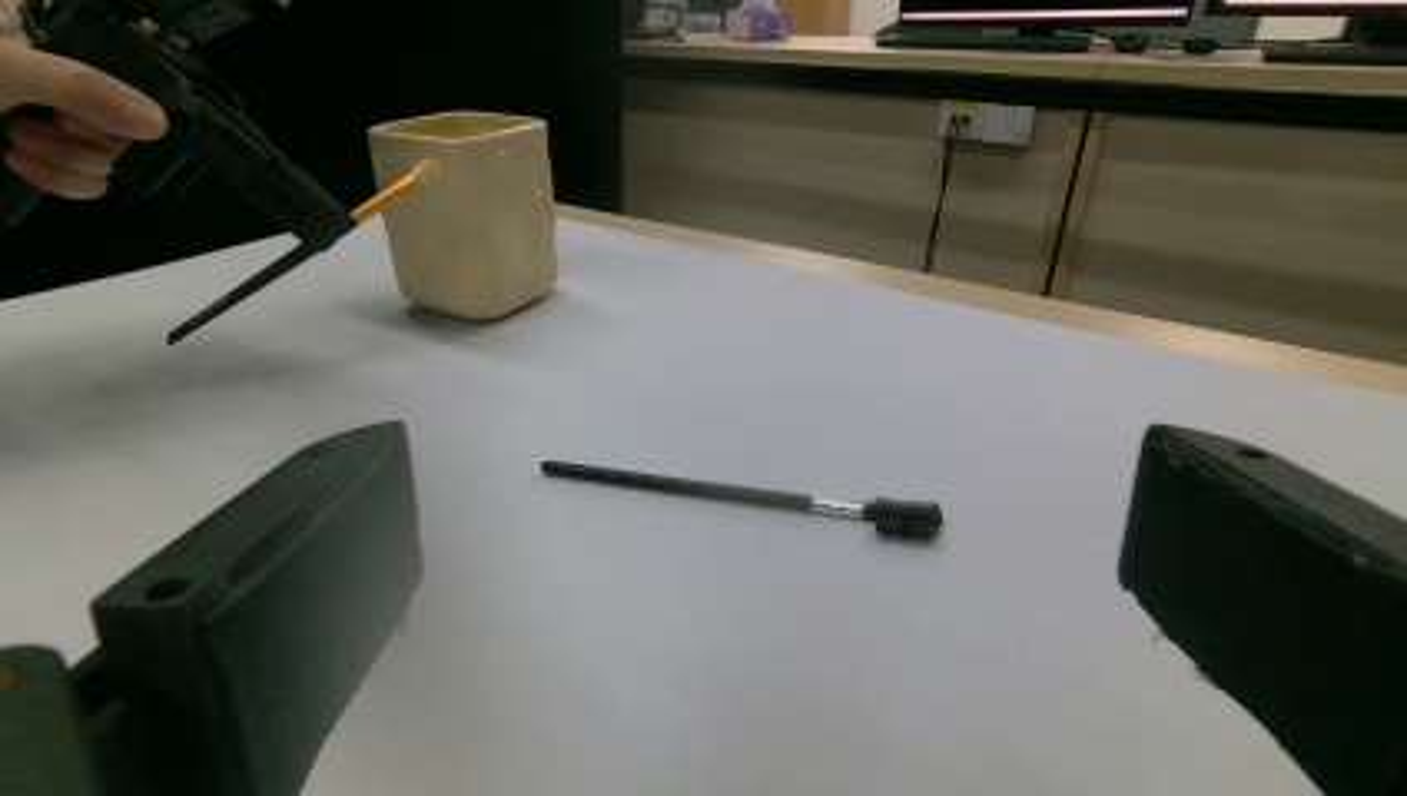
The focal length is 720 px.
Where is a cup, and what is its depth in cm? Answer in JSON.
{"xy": [472, 227], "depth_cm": 40.7}
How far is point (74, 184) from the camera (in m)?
0.318
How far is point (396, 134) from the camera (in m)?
0.394
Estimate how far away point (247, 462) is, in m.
0.314
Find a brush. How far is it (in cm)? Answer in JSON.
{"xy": [907, 522], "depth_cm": 27.2}
